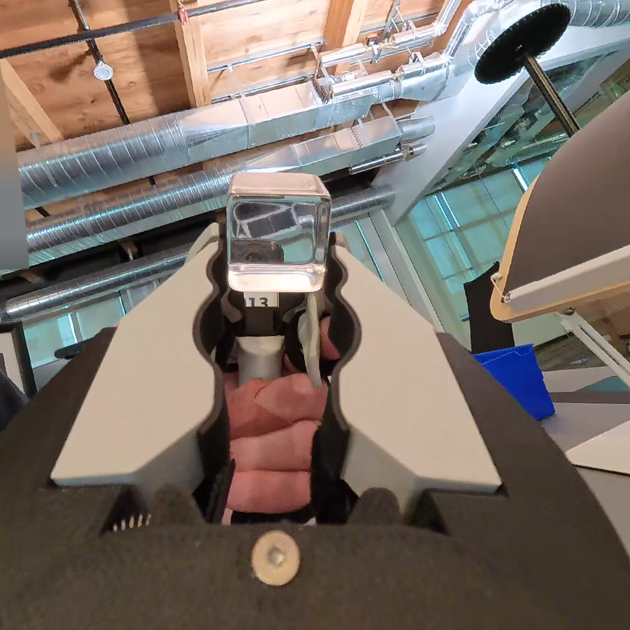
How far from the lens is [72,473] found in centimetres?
6.1

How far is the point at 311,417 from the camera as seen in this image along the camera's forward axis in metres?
0.212

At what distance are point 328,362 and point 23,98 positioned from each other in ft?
10.838

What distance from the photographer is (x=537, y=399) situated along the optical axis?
2.050 ft

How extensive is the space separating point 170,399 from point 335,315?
0.050 metres

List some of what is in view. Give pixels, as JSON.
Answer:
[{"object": "blue bin", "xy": [517, 381]}]

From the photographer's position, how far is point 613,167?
42.9 centimetres

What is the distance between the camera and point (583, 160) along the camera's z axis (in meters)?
0.491

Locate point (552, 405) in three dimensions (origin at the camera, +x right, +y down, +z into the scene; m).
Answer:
(0.337, 0.128, 0.629)

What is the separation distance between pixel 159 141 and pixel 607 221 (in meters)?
3.114

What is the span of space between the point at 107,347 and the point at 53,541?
40mm

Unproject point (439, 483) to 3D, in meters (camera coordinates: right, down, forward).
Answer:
(0.019, 0.026, 0.067)

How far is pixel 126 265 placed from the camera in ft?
15.424

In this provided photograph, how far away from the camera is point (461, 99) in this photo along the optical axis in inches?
150.32

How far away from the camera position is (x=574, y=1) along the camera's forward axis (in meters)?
2.824
